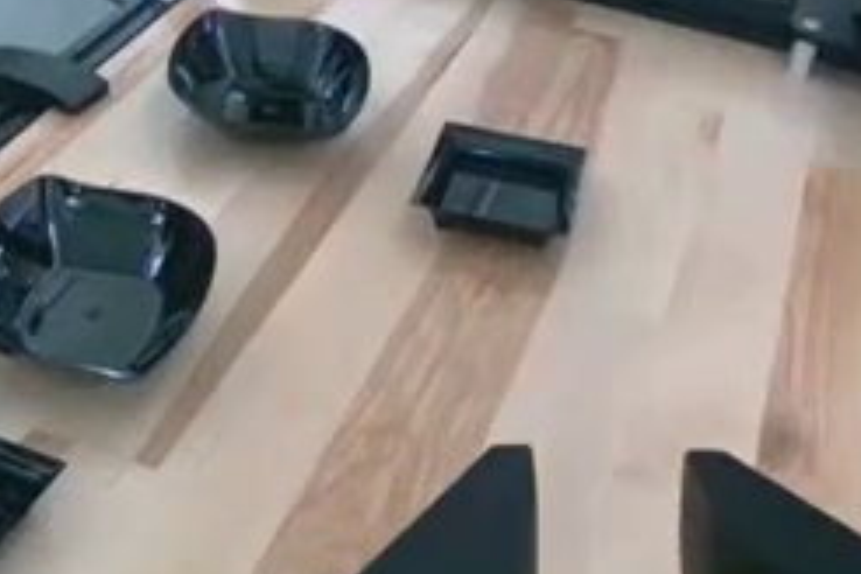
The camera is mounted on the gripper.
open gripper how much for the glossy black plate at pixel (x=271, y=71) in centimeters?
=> About 8.6 centimetres.
